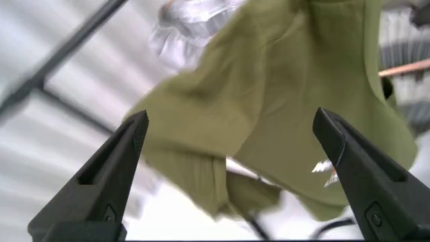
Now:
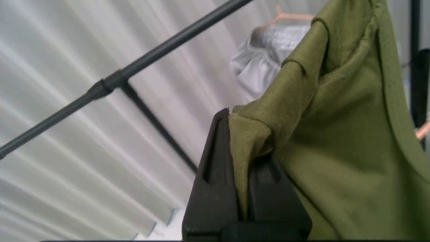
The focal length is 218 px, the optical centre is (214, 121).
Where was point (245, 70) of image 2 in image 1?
[164, 49]
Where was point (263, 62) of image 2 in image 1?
[177, 38]
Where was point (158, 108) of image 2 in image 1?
[90, 107]
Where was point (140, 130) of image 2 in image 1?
[77, 135]
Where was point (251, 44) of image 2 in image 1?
[162, 23]
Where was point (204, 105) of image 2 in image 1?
[138, 92]
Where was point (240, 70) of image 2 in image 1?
[159, 50]
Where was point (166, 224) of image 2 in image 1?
[137, 217]
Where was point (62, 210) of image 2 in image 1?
out of view
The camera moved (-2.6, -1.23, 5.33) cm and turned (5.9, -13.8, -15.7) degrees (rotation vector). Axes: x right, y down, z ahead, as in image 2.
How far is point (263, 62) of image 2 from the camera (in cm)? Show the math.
In image 1: (177, 38)
Lens distortion: small
Corrected for the turn = (177, 38) rotated by (-5.9, 13.8, 15.7) degrees = (250, 63)
Shift in x = 250 - 263 = -13 px
Pixels from centre = 250 - 214 = 36 px
Depth = (focal length · move right - pixels from centre · move ahead) / shift = (218 · (-2.6) - 36 · 5.33) / (-13) = (-566.8 - 191.88) / (-13) = -758.68 / (-13) = 58.4 cm
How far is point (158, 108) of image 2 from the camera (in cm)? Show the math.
In image 1: (90, 107)
Lens distortion: small
Corrected for the turn = (90, 107) rotated by (-5.9, 13.8, 15.7) degrees = (157, 107)
Shift in x = 157 - 158 = -1 px, too small to triangulate
Estimated depth ≈ 121.4 cm
